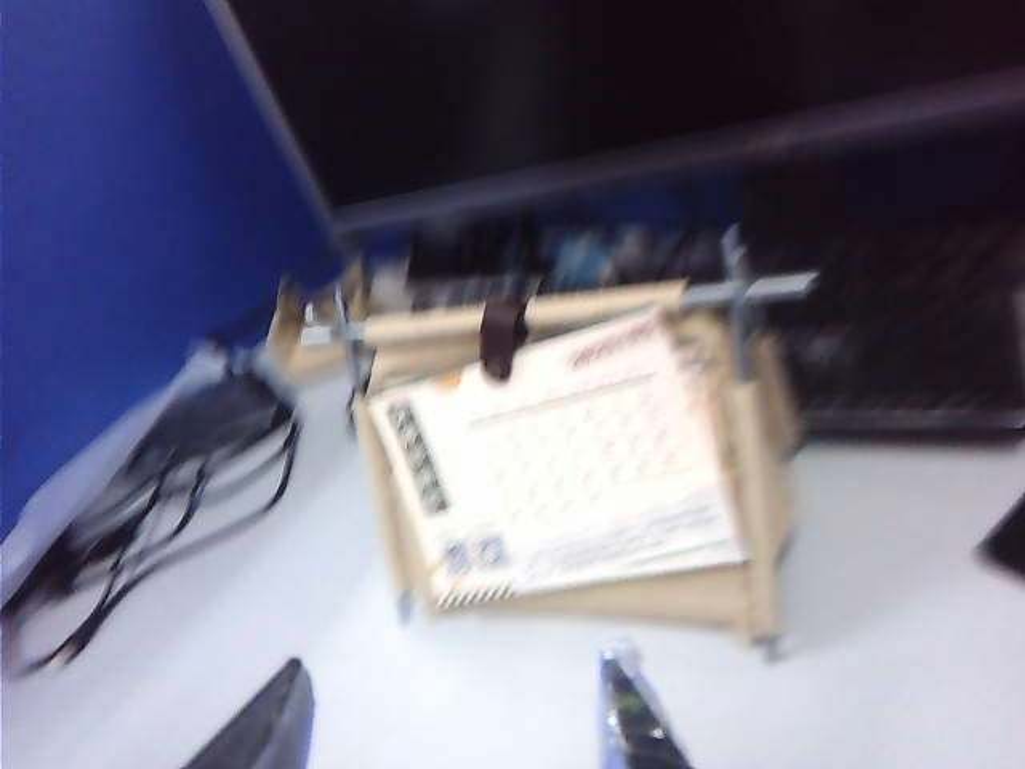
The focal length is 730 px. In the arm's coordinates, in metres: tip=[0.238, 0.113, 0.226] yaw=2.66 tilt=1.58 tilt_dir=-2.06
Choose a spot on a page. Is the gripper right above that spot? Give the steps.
Page: pixel (559, 467)
Going straight down, the gripper lands: below the picture
Error right in the picture ≈ -0.019 m
Error up in the picture ≈ 0.200 m
Picture right, in the arm's axes = (cos(yaw), sin(yaw)) = (cos(2.66), sin(2.66)) = (-0.886, 0.463)
Picture up, in the arm's axes = (-sin(yaw), cos(yaw)) = (-0.463, -0.886)
Move = error right × picture right + error up × picture up = -0.019 × (-0.886, 0.463) + 0.200 × (-0.463, -0.886) = (-0.076, -0.186) m
New position = tip + move = (0.238, 0.113) + (-0.076, -0.186) = (0.162, -0.073) m
Distance to move = √((-0.076)² + (-0.186)²) = 0.201 m
Lined up (within 0.02 m)? 0.201 ≥ 0.02, so no
